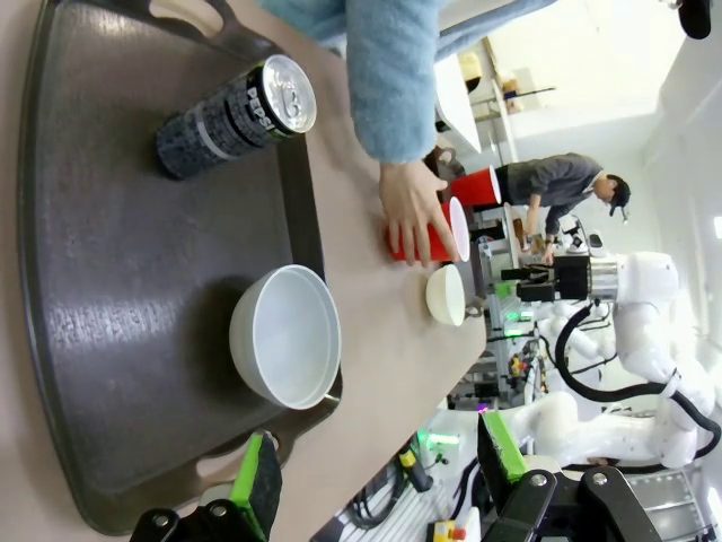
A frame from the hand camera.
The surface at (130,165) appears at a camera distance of 9.7 inches.
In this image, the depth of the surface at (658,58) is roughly 106.2 inches.
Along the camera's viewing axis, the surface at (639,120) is 117.9 inches out.
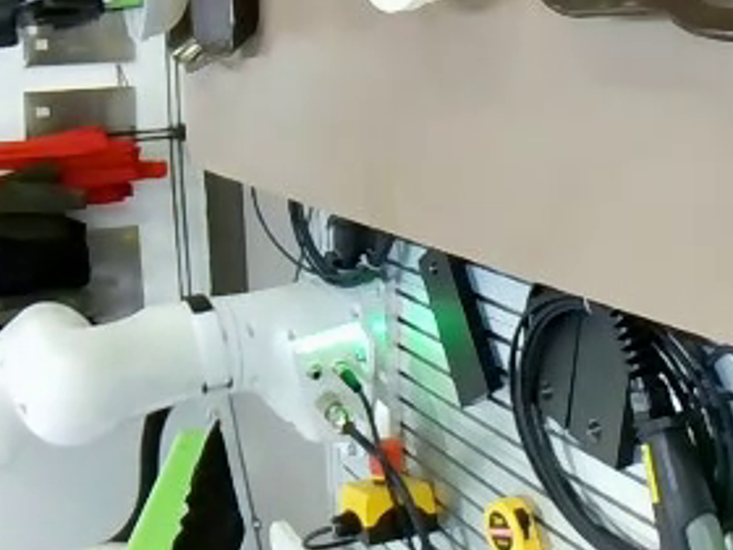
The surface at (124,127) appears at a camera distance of 170.6 inches.
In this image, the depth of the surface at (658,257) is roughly 15.6 inches.
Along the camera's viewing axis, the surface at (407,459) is 40.2 inches out.
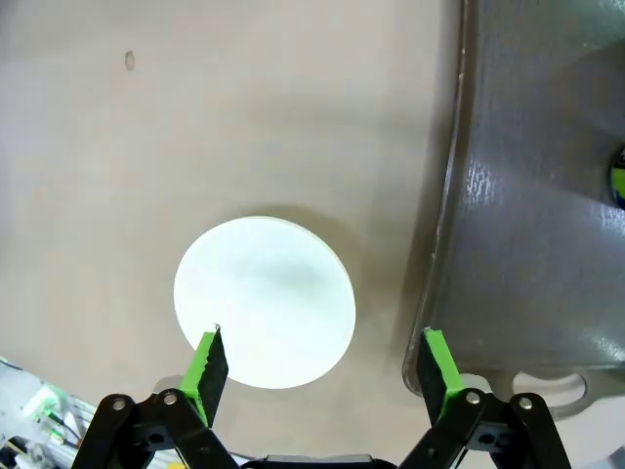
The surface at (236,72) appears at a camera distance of 8.5 inches.
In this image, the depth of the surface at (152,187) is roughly 9.6 inches.
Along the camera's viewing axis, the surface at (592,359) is 9.3 inches out.
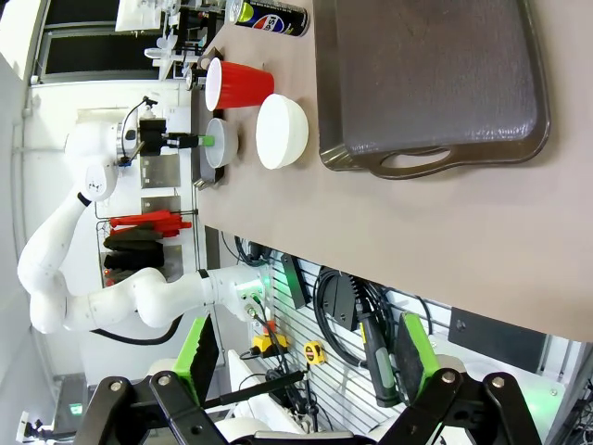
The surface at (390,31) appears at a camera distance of 12.4 inches.
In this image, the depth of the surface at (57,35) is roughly 113.8 inches.
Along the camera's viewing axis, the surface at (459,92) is 10.2 inches out.
